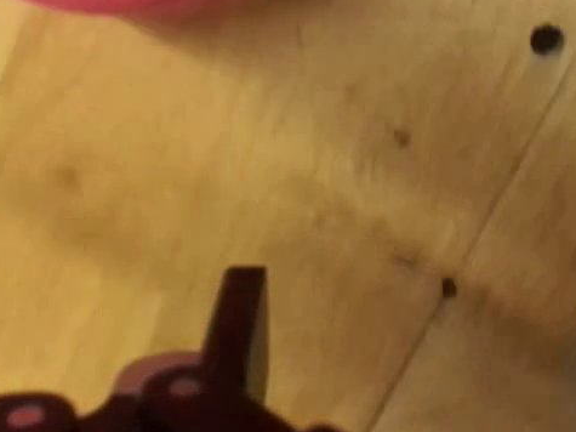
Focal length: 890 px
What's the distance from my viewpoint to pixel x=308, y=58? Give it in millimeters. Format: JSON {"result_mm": 256}
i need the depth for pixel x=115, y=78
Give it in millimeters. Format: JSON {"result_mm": 271}
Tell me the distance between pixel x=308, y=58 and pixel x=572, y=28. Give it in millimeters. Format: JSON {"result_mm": 75}
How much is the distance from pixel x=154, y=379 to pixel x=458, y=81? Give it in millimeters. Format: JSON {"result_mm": 157}
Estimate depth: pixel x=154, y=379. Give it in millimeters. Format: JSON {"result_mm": 119}
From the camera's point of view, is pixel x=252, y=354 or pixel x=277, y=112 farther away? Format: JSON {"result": "pixel x=277, y=112"}
